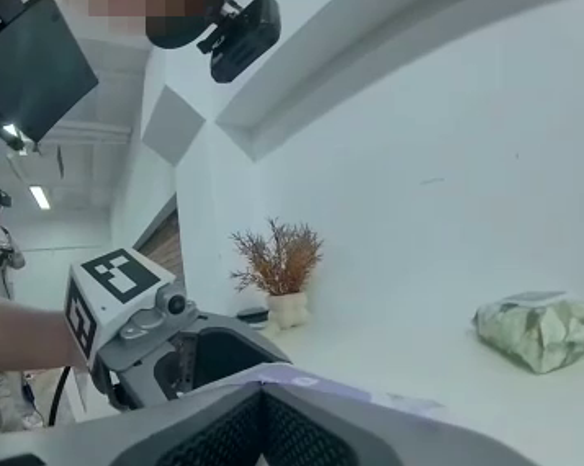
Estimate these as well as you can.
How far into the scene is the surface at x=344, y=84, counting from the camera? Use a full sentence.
The camera is separated from the surface at x=344, y=84 by 67.3 cm.
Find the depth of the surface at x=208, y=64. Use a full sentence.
Measured from the camera, the surface at x=208, y=64 is 94.4 cm away.
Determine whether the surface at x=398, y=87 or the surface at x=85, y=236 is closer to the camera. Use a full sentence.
Weighing the surface at x=398, y=87 against the surface at x=85, y=236 for camera distance, the nearer is the surface at x=398, y=87.
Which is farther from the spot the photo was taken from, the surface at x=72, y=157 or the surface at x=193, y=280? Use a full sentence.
In terms of distance to the camera, between the surface at x=72, y=157 and the surface at x=193, y=280 the larger belongs to the surface at x=72, y=157.
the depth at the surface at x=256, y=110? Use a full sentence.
From the viewpoint of this photo, the surface at x=256, y=110 is 89.0 cm away.
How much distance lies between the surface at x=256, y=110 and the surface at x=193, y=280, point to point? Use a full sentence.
The surface at x=256, y=110 and the surface at x=193, y=280 sit about 73.3 cm from each other.
